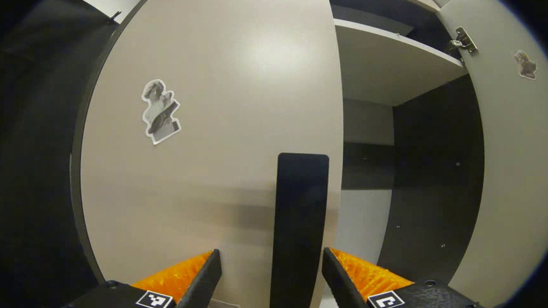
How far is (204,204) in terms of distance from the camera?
0.137 meters

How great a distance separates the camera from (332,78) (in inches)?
5.86

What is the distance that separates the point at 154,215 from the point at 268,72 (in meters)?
0.155

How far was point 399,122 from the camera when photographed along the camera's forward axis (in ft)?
1.233

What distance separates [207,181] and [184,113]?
61 millimetres

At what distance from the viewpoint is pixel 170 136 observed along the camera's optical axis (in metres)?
0.139

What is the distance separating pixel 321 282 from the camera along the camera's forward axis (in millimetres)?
130

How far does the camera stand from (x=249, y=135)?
14.2 centimetres

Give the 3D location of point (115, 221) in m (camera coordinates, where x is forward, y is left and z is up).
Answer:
(0.131, 0.142, -0.065)

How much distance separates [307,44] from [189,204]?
173 millimetres

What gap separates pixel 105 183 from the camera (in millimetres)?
133

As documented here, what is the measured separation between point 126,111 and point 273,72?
12.9 cm

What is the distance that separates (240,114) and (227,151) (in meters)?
0.032

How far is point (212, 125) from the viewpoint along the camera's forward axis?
5.57 inches

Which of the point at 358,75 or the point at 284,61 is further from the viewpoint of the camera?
the point at 358,75

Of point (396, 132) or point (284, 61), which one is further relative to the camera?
point (396, 132)

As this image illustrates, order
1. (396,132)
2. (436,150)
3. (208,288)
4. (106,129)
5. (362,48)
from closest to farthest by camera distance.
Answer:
1. (208,288)
2. (106,129)
3. (362,48)
4. (436,150)
5. (396,132)

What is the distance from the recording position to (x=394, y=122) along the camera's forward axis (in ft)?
1.298

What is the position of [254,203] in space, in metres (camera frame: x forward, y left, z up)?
(0.139, 0.014, -0.039)

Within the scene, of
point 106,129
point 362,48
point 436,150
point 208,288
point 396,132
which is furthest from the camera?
point 396,132

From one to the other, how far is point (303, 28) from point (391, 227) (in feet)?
1.504

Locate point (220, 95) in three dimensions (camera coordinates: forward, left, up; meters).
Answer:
(0.143, 0.040, 0.050)
